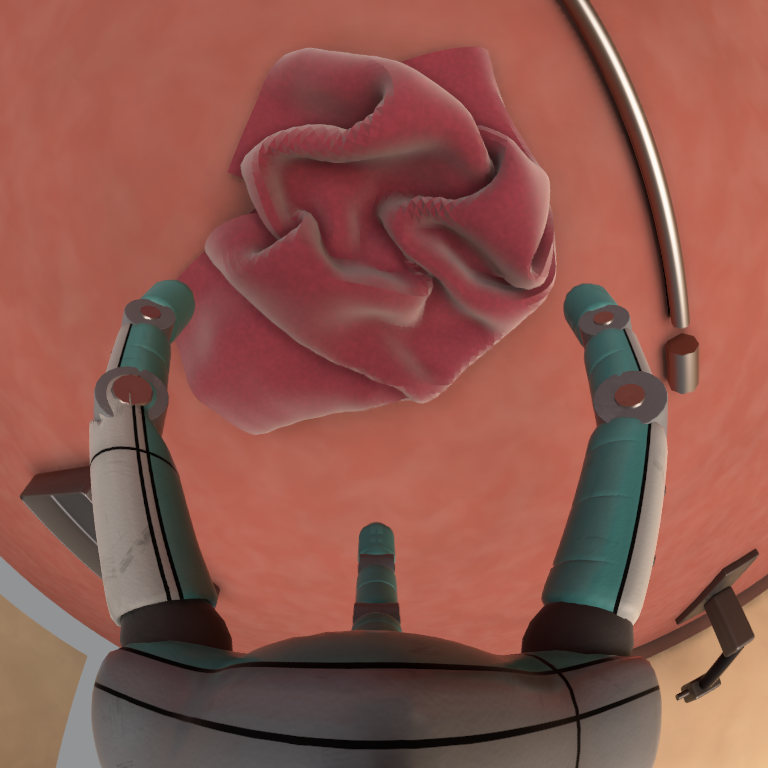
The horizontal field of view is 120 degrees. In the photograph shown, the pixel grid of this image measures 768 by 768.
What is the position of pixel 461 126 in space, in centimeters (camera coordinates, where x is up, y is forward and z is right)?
(10.9, 12.6, 3.3)

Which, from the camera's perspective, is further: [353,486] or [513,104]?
[353,486]

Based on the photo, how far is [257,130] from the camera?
158 millimetres

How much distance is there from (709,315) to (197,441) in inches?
17.68

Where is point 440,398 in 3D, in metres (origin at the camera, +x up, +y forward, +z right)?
(-0.010, 0.258, 0.040)

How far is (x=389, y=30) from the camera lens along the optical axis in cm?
13.2

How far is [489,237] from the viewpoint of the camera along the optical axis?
14.9 centimetres

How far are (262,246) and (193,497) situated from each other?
0.271 meters

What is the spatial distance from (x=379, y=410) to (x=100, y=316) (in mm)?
229

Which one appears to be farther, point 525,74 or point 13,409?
point 13,409

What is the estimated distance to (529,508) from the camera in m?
0.330

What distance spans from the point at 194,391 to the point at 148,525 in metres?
0.189

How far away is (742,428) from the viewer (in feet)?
0.948

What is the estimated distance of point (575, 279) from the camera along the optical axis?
0.210m

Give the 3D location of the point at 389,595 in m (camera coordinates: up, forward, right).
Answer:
(-0.085, 0.131, 0.002)

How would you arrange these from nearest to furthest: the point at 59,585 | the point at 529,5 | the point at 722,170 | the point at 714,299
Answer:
the point at 529,5 → the point at 722,170 → the point at 714,299 → the point at 59,585

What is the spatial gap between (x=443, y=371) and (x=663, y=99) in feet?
0.810

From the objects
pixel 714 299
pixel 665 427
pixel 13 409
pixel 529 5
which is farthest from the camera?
pixel 13 409

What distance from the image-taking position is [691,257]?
194 mm

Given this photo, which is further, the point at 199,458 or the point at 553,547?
the point at 553,547

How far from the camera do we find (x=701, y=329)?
225 millimetres

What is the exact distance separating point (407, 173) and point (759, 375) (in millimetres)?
420

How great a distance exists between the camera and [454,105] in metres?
0.121
